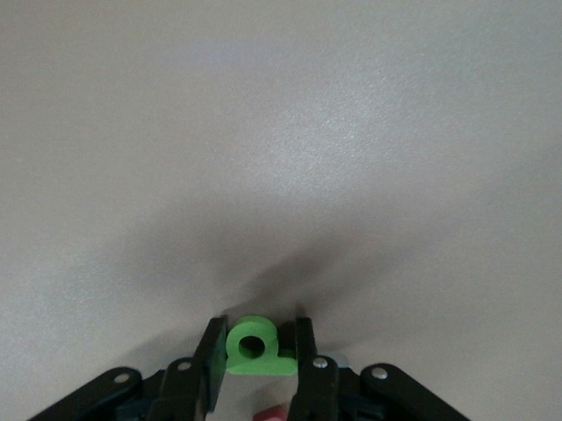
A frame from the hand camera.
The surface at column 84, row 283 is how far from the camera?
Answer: 16.0 cm
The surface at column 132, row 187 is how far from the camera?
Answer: 15.6 cm
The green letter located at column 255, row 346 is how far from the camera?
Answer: 15.4 cm
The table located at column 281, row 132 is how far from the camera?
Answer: 15.2 cm
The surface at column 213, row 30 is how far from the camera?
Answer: 15.0 cm
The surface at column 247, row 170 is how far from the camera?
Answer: 15.3 cm
